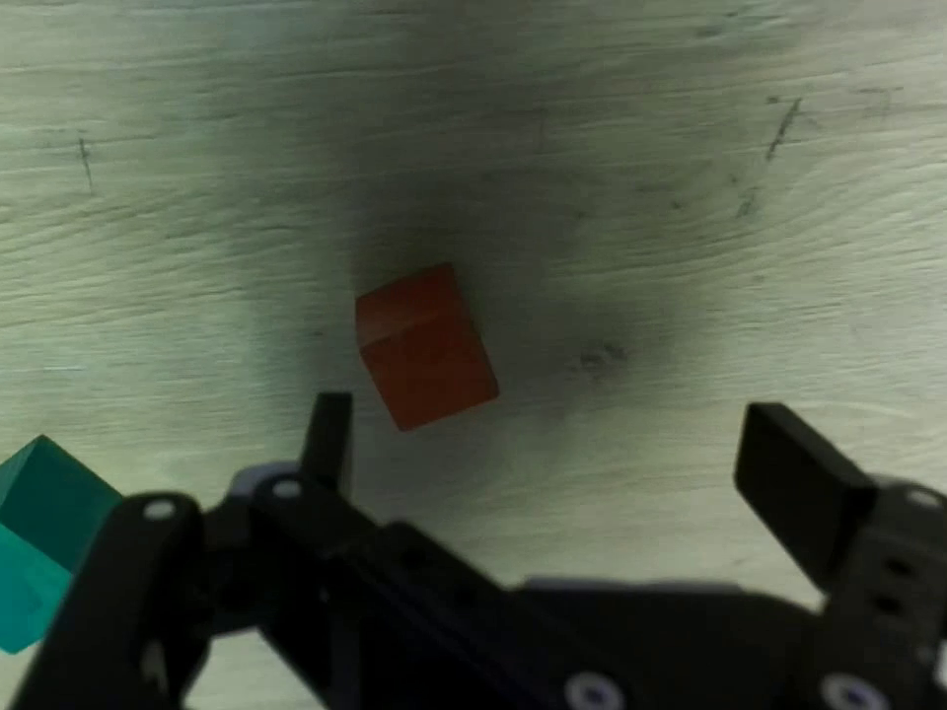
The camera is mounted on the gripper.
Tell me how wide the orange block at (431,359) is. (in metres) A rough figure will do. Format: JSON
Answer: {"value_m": 0.04}
